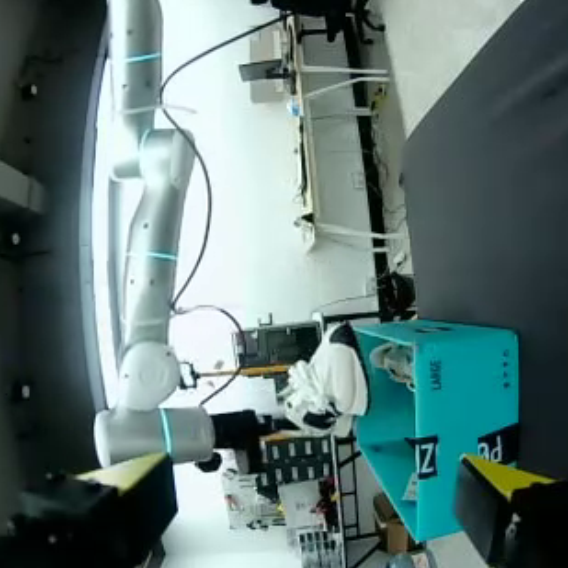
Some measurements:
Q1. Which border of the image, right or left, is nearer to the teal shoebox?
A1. right

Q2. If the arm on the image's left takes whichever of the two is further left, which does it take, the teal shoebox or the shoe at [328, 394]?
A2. the shoe

